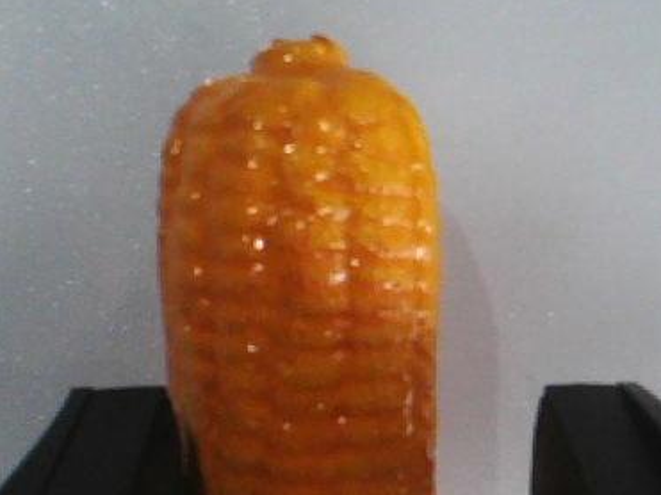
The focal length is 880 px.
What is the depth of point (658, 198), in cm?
16.2
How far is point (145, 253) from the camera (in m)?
0.164
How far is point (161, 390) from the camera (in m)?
0.108
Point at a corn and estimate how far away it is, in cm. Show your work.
Location: (298, 228)
Endpoints: (168, 350), (435, 350)
Apparent span = 435 − 168 = 267 px
Physical span ≈ 3.5 cm
Depth = focal length × physical span ÷ apparent span = 880 × 3.5 ÷ 267 = 11.5 cm
